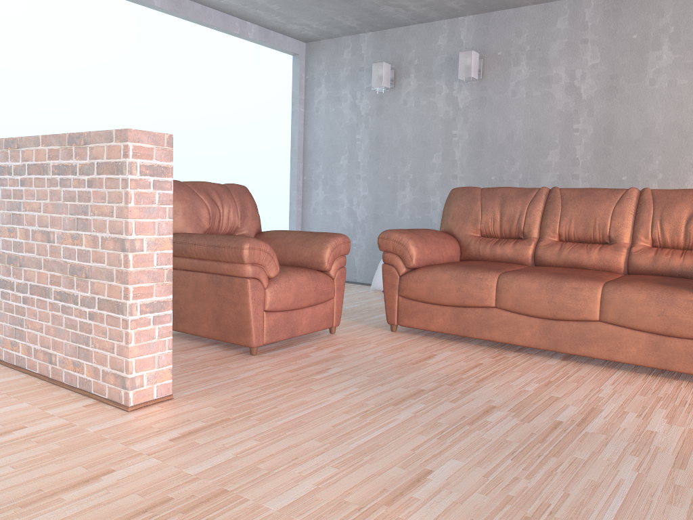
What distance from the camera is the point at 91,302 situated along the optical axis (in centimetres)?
238

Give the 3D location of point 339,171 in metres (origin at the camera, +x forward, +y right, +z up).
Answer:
(6.13, -0.07, 0.90)

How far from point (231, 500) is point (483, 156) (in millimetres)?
4203

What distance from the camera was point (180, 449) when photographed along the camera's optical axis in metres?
1.95

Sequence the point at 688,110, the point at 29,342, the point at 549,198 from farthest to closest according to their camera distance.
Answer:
the point at 688,110 → the point at 549,198 → the point at 29,342

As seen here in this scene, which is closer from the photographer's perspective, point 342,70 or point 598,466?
point 598,466

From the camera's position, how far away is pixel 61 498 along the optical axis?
5.28 feet

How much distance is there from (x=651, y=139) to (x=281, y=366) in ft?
10.9

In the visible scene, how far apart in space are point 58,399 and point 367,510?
1437 mm

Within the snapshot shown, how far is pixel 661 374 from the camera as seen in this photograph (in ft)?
9.94

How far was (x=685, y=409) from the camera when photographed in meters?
2.50

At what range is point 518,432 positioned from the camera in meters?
2.19

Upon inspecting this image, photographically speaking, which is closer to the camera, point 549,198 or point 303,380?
point 303,380

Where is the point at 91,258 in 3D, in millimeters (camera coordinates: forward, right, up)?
(2360, -1002, 4)

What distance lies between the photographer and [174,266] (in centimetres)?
334

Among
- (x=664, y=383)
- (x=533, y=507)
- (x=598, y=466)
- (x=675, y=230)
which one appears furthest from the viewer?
(x=675, y=230)

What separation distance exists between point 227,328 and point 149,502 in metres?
1.61

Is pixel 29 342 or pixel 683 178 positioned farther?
pixel 683 178

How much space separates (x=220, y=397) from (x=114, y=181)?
956mm

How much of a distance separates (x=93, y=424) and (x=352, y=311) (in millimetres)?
2597

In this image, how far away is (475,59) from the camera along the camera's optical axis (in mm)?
5090

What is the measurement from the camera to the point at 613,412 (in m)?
2.44

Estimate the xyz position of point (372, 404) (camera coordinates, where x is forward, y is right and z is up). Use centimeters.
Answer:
(244, 11, -59)
